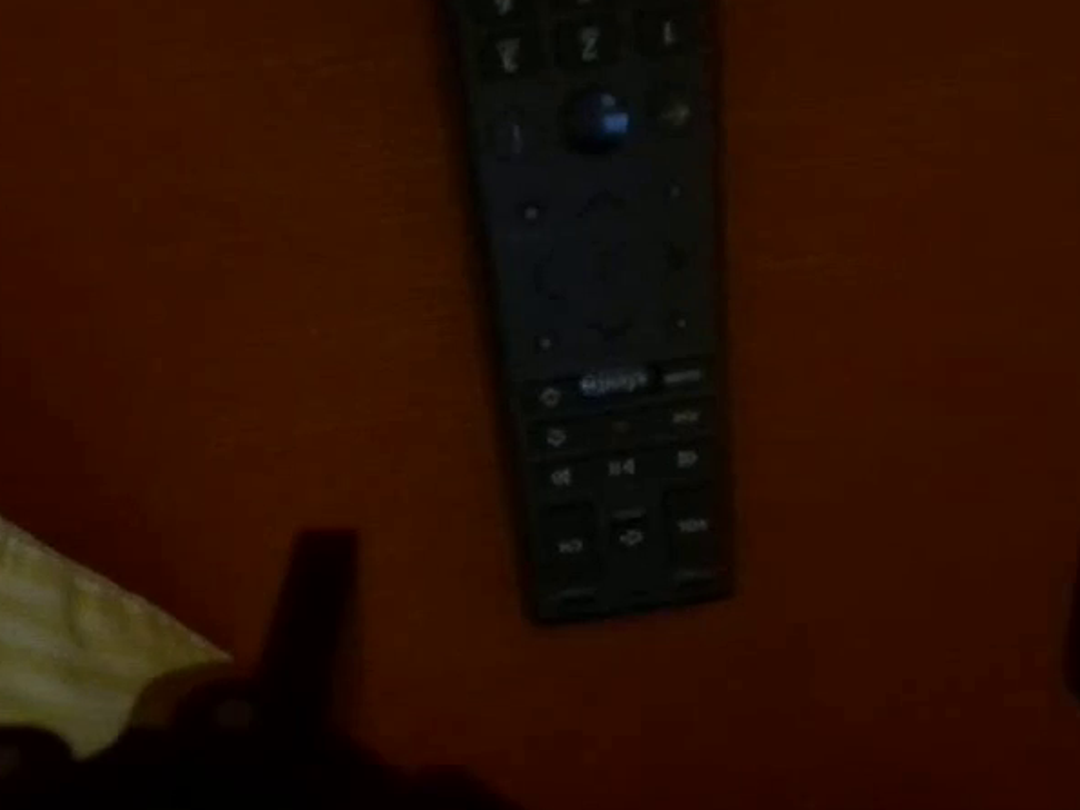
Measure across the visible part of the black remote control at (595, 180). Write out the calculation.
Actual size ≈ 4.6 cm
Endpoints: (474, 185), (713, 177)
Apparent size = √((713 - 474)² + (185 - 177)²) = 239 px
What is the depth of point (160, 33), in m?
0.253
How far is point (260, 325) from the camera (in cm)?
27.7
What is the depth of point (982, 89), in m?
0.263
